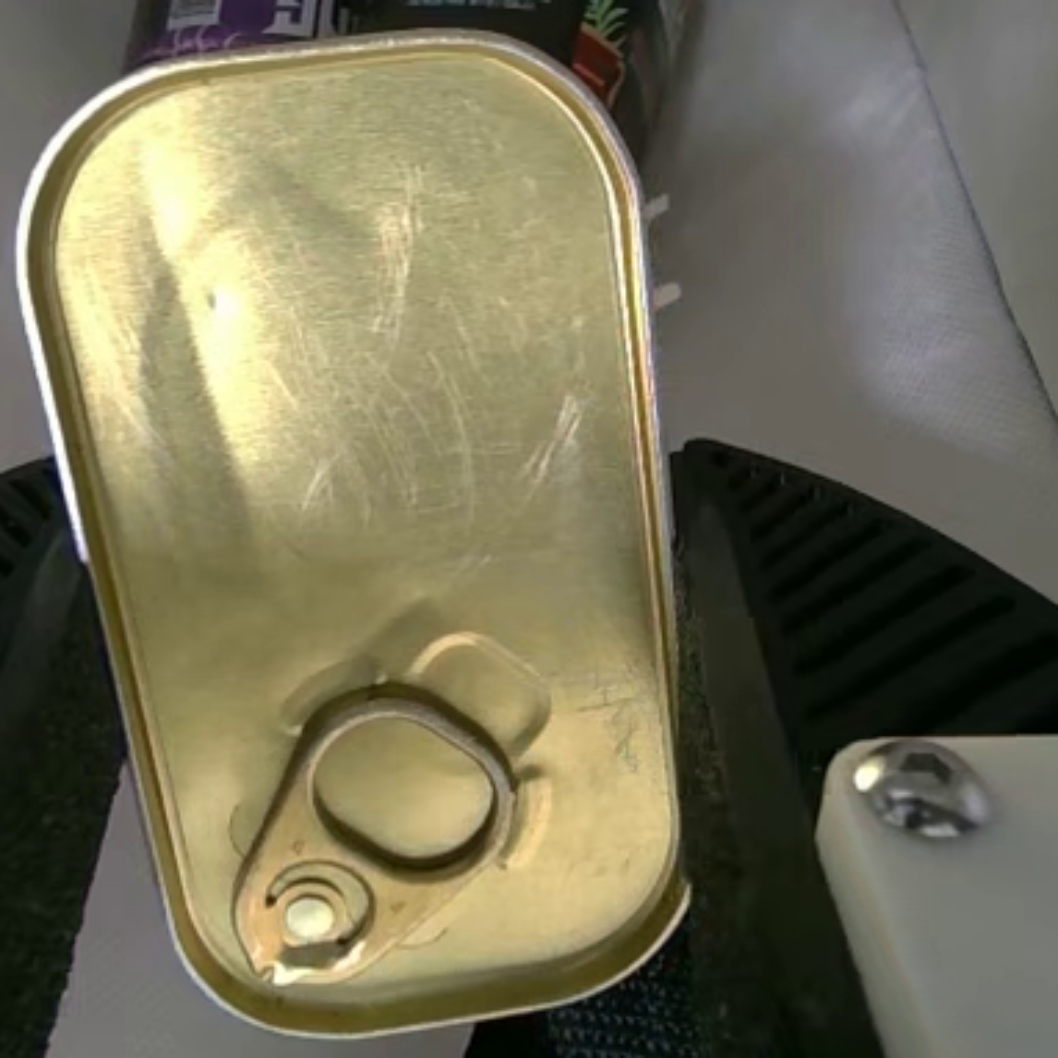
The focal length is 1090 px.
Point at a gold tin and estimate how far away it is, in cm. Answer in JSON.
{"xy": [333, 278], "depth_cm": 9.8}
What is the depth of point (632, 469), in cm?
10.3
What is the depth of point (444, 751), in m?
0.104
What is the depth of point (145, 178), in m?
0.096
